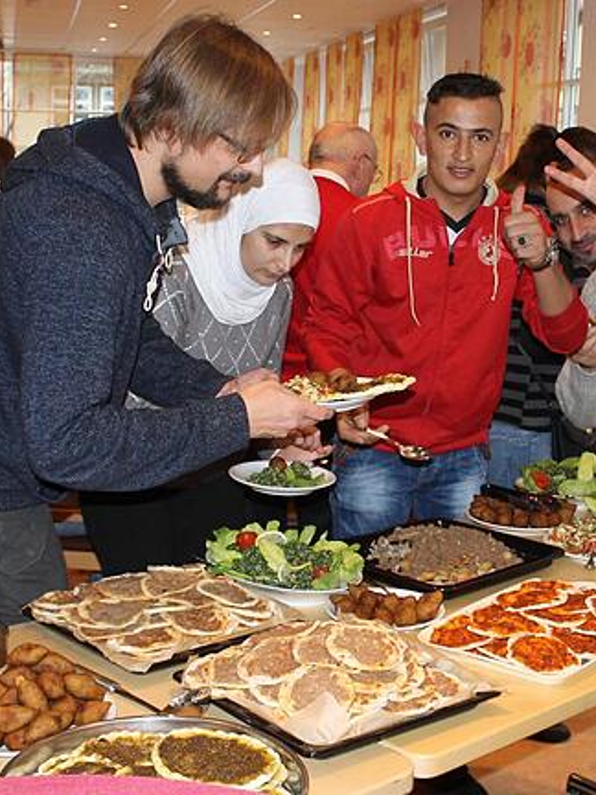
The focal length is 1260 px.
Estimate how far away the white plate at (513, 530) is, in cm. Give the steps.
Edges: (465, 520), (549, 535)
True size: about 17.9 cm
Size in the image = sqrt((549 - 465)^2 + (535 - 520)^2) = 85 px
Distance = focal length * true size / size in the image = 1260 * 17.9 / 85 = 265.3 cm
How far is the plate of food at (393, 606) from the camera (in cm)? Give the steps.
Edges: (330, 599), (442, 609)
True size: about 18.6 cm
Size in the image = sqrt((442 - 330)^2 + (609 - 599)^2) = 112 px
Distance = focal length * true size / size in the image = 1260 * 18.6 / 112 = 209.2 cm
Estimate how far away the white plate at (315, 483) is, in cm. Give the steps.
Edges: (227, 472), (333, 484)
True size: about 22.6 cm
Size in the image = sqrt((333 - 227)^2 + (484 - 472)^2) = 107 px
Distance = focal length * true size / size in the image = 1260 * 22.6 / 107 = 266.1 cm
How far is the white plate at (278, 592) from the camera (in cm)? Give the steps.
Edges: (226, 576), (345, 588)
True size: about 20.7 cm
Size in the image = sqrt((345 - 226)^2 + (588 - 576)^2) = 120 px
Distance = focal length * true size / size in the image = 1260 * 20.7 / 120 = 217.3 cm
